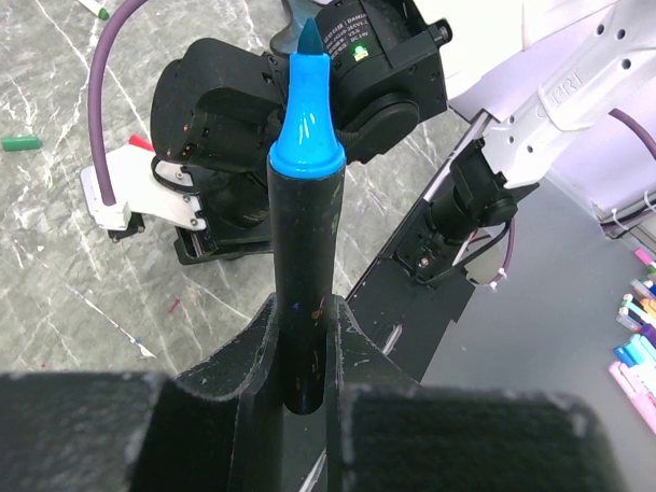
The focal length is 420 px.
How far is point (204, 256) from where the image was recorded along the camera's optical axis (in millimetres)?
326

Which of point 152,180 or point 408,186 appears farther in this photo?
point 408,186

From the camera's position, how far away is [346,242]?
0.511 m

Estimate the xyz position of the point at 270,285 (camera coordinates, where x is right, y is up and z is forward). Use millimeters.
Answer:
(-61, -43, 450)

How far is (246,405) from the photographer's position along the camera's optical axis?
6.6 centimetres

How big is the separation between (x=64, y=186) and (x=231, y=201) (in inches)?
8.48

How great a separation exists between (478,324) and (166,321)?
1.195 ft

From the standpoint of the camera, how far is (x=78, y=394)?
3.4 cm

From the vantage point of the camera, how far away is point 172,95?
229mm

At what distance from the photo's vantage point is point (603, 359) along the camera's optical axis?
57.5 centimetres

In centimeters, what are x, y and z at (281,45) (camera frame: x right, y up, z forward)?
(-6.4, 27.8, 58.8)

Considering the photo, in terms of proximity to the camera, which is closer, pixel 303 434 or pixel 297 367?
pixel 297 367

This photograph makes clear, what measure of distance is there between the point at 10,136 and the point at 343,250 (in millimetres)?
366

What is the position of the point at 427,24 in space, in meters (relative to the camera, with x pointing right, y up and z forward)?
(0.052, 0.116, 0.221)

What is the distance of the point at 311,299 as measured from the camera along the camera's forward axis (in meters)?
0.099

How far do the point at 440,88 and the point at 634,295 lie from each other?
2.032 ft

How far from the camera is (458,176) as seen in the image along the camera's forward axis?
48.2cm

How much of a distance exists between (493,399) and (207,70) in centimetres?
21.8

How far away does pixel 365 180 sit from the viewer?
569 mm

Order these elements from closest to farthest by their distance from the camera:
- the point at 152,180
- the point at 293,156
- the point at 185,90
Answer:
the point at 293,156, the point at 185,90, the point at 152,180

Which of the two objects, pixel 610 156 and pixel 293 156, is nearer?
pixel 293 156

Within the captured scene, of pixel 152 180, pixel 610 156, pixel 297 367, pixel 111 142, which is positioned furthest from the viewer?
pixel 610 156

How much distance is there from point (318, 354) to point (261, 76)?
17.9 centimetres
